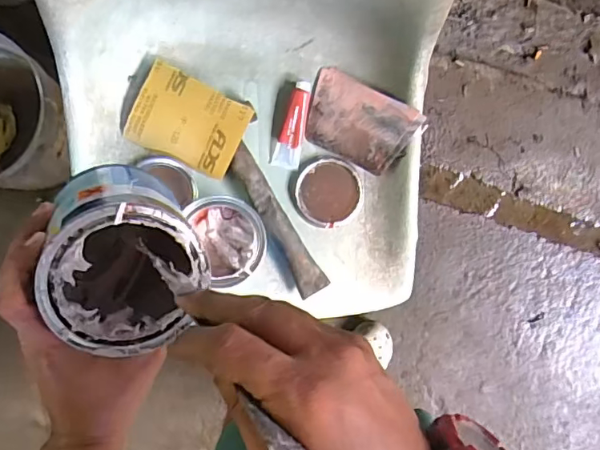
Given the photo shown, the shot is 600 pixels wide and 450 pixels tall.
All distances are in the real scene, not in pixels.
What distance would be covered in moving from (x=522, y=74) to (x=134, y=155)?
3.457 feet

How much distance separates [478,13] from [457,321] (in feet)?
2.719

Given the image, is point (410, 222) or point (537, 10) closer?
point (410, 222)

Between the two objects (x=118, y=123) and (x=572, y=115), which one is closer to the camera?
(x=118, y=123)

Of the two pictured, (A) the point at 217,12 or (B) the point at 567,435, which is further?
(B) the point at 567,435

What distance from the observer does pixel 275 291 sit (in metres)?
0.715

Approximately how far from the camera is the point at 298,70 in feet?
2.334

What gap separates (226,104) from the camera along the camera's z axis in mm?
653

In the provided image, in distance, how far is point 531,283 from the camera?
1.325 metres

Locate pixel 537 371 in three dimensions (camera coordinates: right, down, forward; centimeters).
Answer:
(61.5, 37.9, 132.1)

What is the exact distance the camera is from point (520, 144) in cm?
131.7

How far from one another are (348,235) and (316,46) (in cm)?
26.1

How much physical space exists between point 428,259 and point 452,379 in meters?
0.312

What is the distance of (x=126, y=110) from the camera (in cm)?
68.0

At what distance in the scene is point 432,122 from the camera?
1.327 m

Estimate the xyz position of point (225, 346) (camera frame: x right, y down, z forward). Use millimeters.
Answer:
(-34, 56, 238)

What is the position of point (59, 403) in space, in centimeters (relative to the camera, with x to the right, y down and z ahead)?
(-16.9, 12.6, 36.7)

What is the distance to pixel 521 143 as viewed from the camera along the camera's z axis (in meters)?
1.317

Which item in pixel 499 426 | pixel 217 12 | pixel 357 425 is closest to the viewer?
pixel 357 425

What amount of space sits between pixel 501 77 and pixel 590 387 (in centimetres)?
83.8

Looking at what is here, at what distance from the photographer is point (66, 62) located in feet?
1.937

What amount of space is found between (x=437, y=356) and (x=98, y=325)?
43.79 inches

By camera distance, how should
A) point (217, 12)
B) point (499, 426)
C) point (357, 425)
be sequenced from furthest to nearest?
point (499, 426)
point (217, 12)
point (357, 425)
